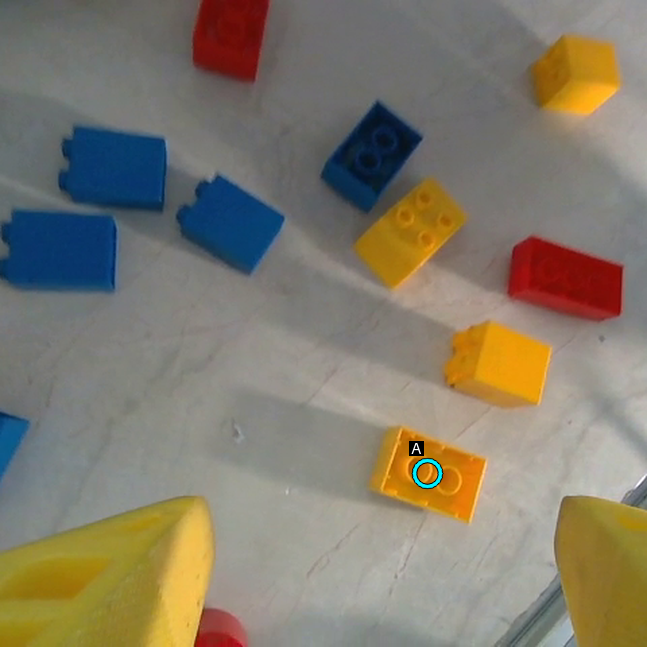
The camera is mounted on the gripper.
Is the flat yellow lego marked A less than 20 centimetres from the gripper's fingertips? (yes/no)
Yes.

